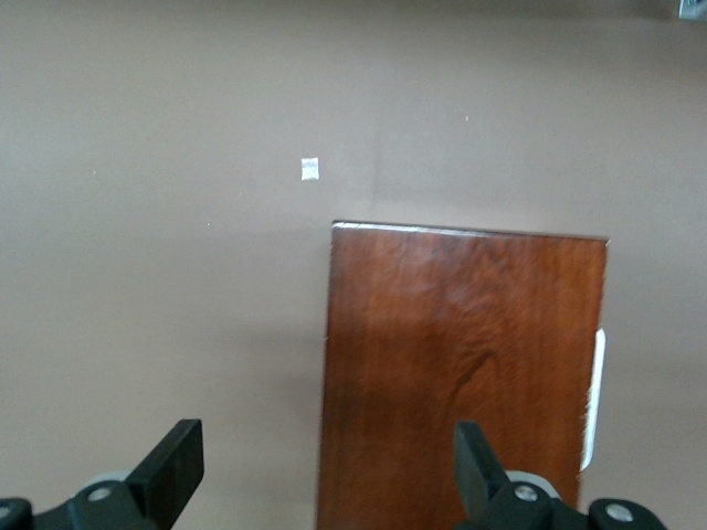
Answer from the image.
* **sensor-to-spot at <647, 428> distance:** 61.4 centimetres
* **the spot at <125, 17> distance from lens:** 59.3 centimetres
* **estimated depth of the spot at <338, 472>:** 41.7 centimetres
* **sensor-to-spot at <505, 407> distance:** 40.7 centimetres
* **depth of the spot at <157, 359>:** 63.1 centimetres
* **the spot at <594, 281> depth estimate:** 39.4 centimetres
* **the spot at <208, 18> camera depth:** 58.9 centimetres
